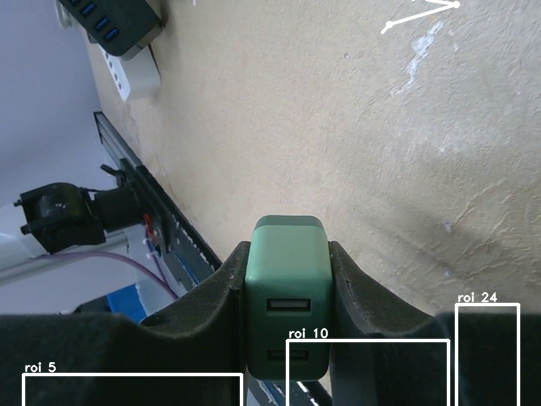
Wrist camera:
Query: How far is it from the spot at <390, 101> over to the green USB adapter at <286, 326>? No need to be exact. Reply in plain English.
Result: Estimated: 91mm.
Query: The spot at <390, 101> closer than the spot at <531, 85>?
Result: No
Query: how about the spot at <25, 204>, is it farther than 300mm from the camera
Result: Yes
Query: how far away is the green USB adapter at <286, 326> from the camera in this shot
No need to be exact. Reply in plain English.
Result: 106mm.
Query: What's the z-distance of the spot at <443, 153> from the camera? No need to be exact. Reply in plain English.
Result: 125mm or so.
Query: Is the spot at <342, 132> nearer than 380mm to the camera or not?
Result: Yes
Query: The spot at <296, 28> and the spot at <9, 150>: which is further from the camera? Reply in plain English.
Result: The spot at <9, 150> sits farther back.
